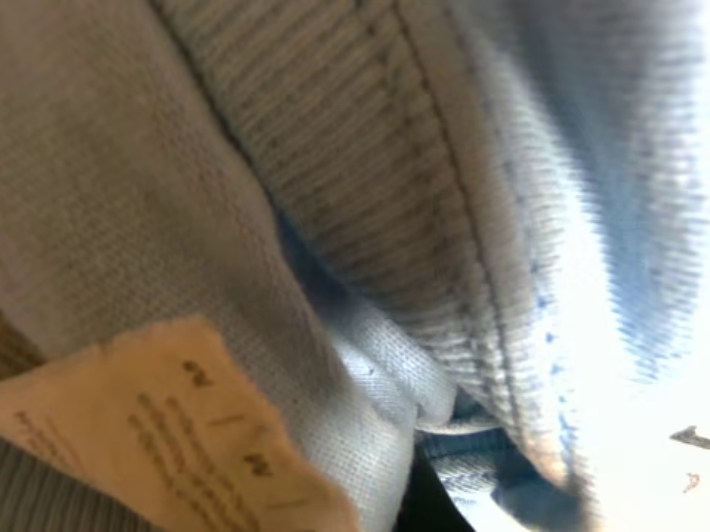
### How far from the camera would you say the spot at pixel (0, 333) is? A rough figure will do. Say it as you would aloud.
Eight centimetres.

### Estimate the camera's range to the spot at pixel (275, 333). A rough figure will do. Say it as you would aloud.
Seven centimetres.

### What's the depth of the spot at pixel (709, 209) in this frame? A rough figure will do. Say it as you would aloud.
Seven centimetres.

### At what distance from the camera does the spot at pixel (71, 108) appear? A rough figure will do. Say it as you would aloud.
Seven centimetres.

### Would the spot at pixel (687, 188) be more than 3.8 centimetres from the camera in this shot?
Yes.

### Estimate how far from the lens the spot at pixel (14, 238) is. A rough figure will do. Say it as you would aloud.
Seven centimetres.

### Say the depth of the spot at pixel (92, 93). A rough figure will do. Say it as you would aloud.
Seven centimetres.

